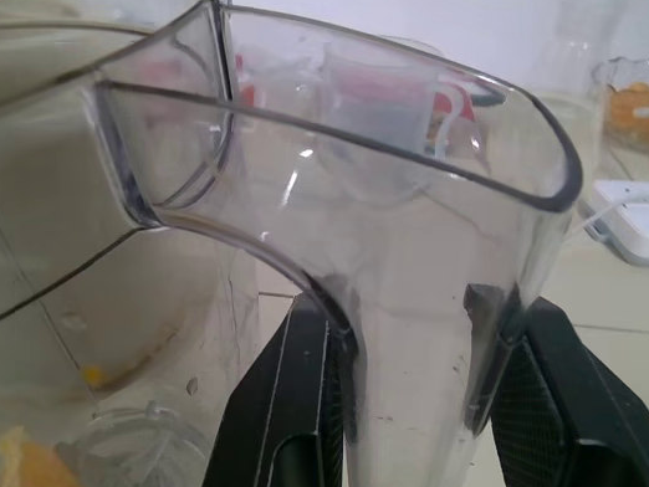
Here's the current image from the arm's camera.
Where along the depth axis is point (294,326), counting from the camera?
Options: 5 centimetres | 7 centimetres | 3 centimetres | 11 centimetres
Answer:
7 centimetres
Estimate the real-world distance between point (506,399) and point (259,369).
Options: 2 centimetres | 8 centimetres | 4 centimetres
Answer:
4 centimetres
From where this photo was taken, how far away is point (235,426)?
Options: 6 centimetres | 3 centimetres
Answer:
6 centimetres
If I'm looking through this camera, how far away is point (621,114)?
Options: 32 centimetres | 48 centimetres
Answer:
48 centimetres
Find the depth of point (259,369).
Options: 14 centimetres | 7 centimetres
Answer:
7 centimetres
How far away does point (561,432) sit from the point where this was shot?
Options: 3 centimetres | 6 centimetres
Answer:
6 centimetres
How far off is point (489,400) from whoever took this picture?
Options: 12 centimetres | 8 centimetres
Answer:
8 centimetres
